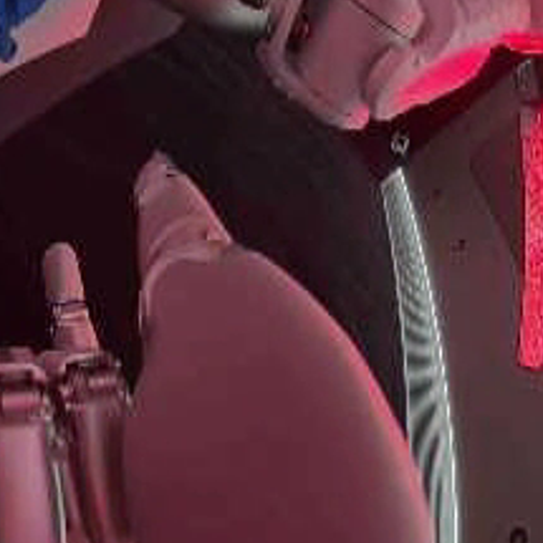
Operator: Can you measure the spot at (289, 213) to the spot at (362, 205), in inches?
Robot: 40.0 in
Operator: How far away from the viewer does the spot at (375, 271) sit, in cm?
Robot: 207.3 cm
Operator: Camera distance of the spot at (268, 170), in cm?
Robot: 159.2 cm
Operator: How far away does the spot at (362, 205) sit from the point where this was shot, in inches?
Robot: 94.4 in
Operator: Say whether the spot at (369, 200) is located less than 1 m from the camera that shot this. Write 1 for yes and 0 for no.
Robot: 0
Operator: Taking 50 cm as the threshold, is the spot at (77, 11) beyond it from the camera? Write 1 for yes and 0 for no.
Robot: 0
